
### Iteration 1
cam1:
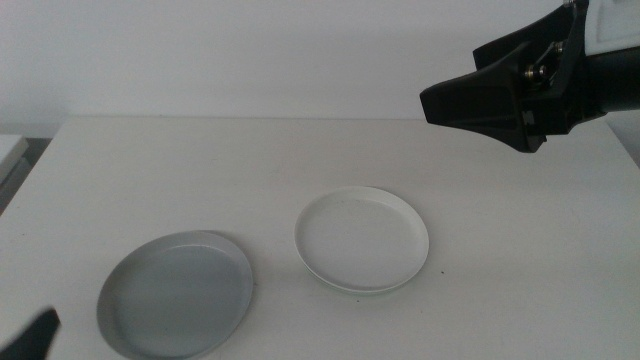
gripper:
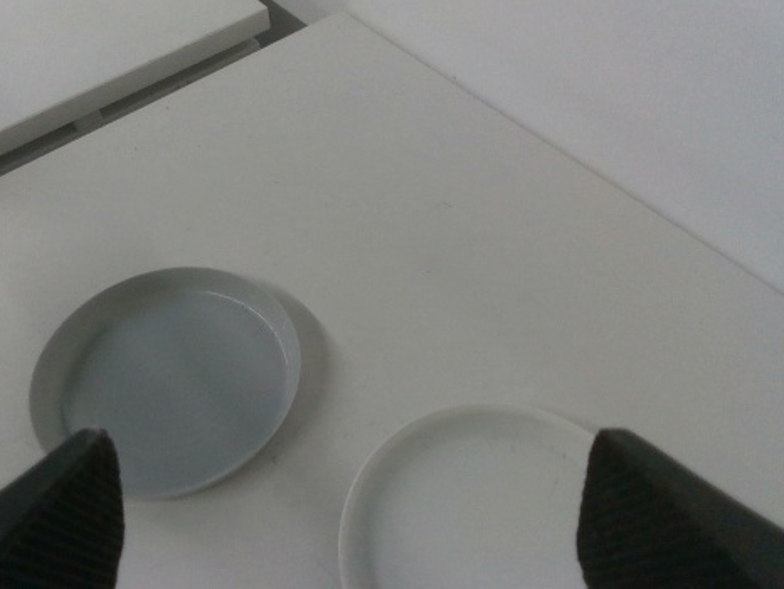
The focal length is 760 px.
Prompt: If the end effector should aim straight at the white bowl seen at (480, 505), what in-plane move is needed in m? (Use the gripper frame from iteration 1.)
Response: The offset is 0.096 m to the right and 0.207 m down.


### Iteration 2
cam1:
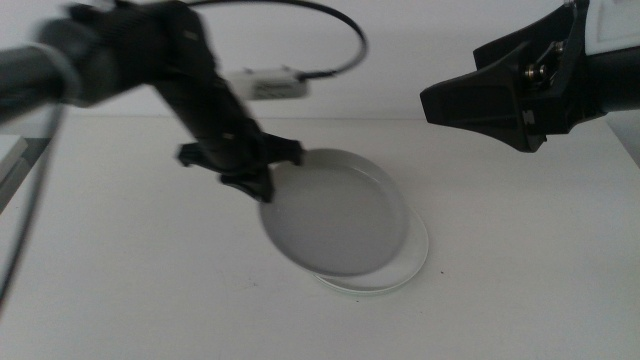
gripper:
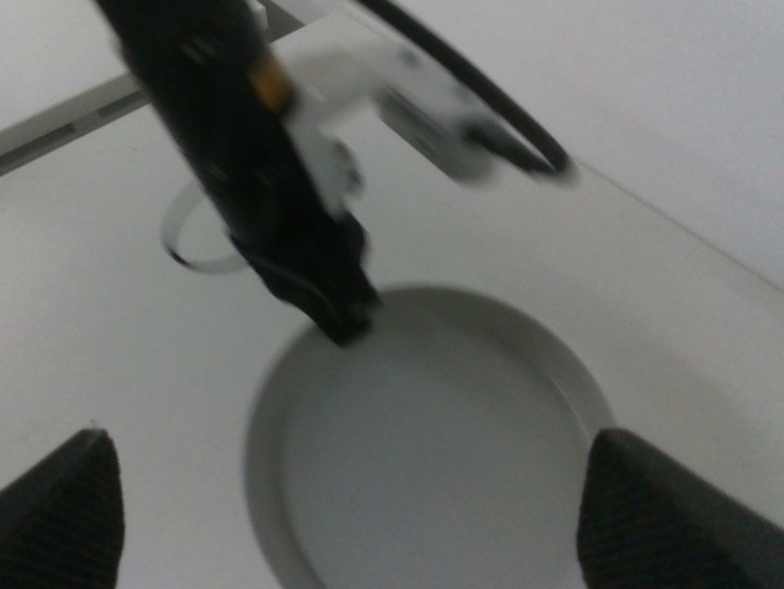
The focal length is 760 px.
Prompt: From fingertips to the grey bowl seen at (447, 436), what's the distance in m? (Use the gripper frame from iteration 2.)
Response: Estimated at 0.380 m.

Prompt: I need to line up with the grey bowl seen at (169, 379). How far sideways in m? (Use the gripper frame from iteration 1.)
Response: 0.105 m to the left to line up with the grey bowl seen at (169, 379).

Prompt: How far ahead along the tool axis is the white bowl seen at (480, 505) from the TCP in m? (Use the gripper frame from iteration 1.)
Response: Roughly 0.286 m.

